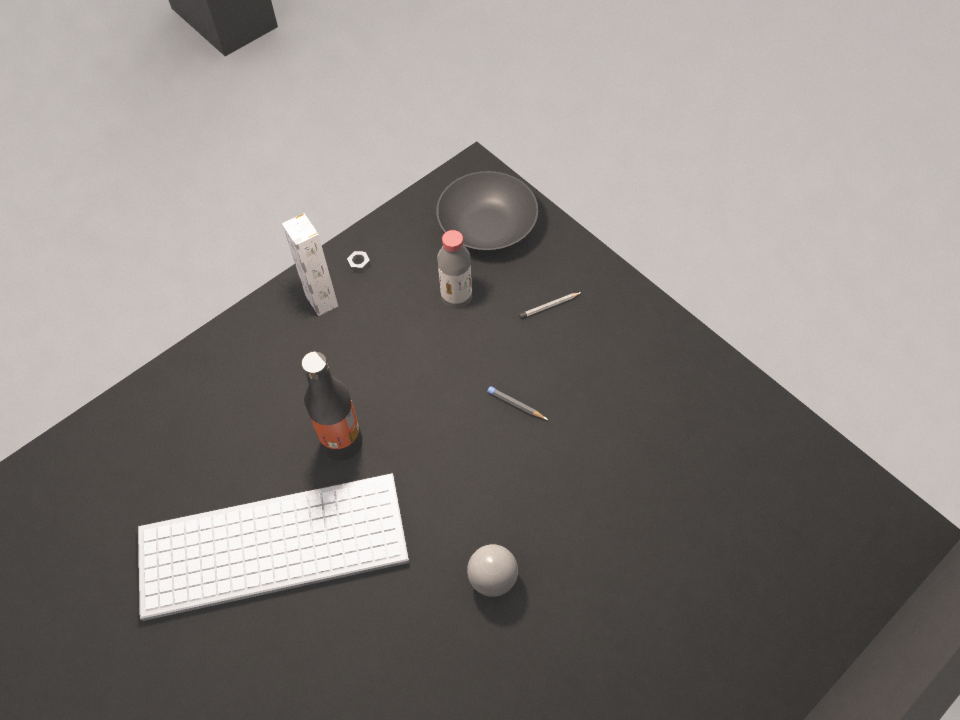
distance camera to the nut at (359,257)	145 cm.
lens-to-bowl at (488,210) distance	151 cm.
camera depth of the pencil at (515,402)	131 cm.
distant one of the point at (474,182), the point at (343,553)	The point at (474,182).
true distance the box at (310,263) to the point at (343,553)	42 cm.
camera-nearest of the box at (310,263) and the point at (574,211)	The box at (310,263).
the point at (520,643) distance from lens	114 cm.
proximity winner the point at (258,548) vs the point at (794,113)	The point at (258,548).
